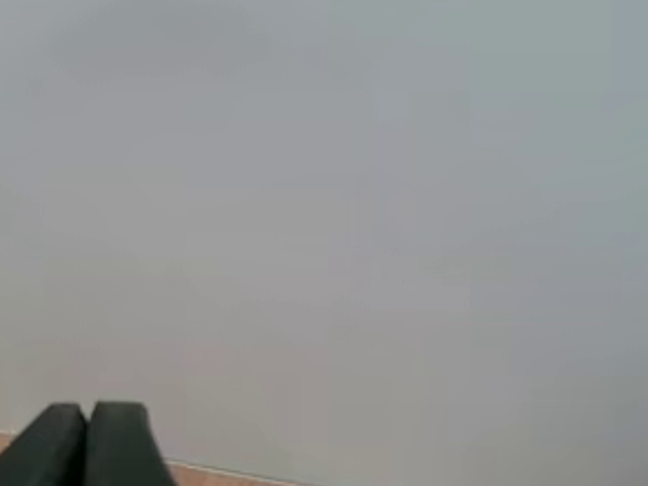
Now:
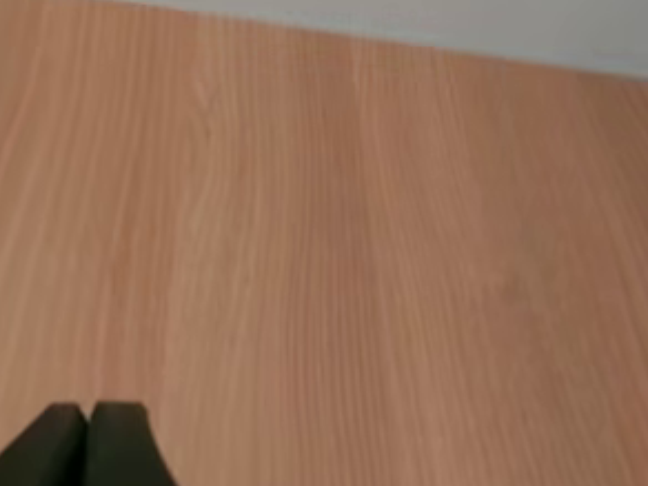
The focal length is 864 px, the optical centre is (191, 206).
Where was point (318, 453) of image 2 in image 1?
out of view
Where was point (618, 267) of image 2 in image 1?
out of view
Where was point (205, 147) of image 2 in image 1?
out of view
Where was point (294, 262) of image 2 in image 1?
out of view
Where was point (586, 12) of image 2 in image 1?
out of view
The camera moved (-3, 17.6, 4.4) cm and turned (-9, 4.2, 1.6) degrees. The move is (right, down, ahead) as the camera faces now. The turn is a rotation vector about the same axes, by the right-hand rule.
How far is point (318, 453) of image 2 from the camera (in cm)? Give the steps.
Match in image 1: out of view, so can't triangulate
Estimated depth: about 29.4 cm
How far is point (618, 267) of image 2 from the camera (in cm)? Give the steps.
Match in image 1: out of view, so can't triangulate
Estimated depth: about 37.5 cm
